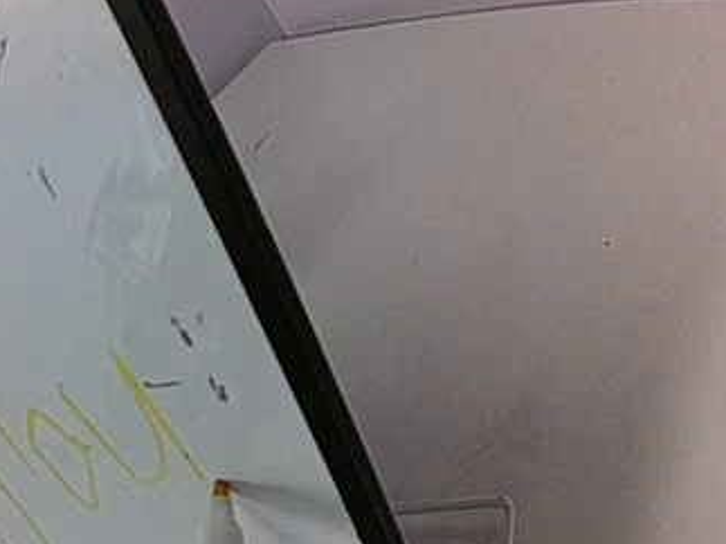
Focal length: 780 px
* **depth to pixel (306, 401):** 122 millimeters
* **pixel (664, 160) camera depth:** 435 millimeters
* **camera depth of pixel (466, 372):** 388 millimeters
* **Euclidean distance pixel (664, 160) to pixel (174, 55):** 392 millimeters
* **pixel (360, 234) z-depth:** 518 millimeters
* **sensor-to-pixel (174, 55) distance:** 102 millimeters
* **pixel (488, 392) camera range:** 373 millimeters
